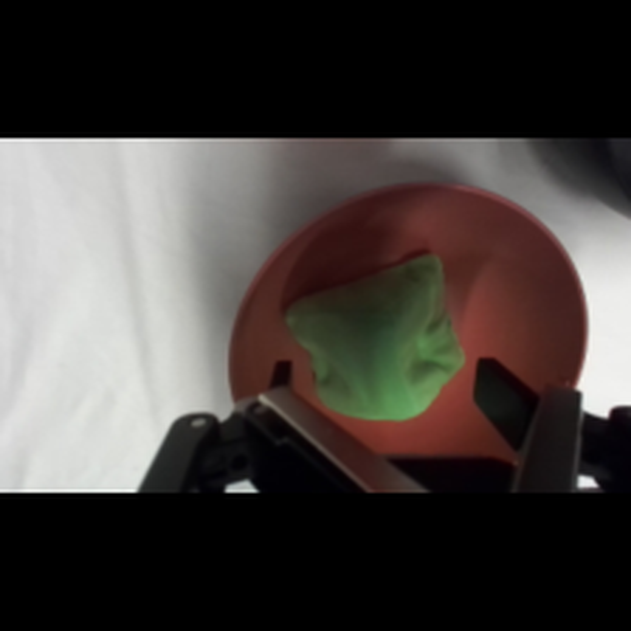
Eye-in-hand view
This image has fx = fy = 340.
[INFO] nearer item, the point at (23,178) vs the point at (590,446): The point at (590,446)
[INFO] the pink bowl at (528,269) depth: 17.0 cm
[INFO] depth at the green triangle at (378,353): 18.0 cm
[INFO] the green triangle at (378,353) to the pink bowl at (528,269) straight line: 8.5 cm
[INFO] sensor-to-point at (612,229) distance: 21.2 cm
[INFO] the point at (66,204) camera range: 18.5 cm
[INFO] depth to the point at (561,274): 15.8 cm
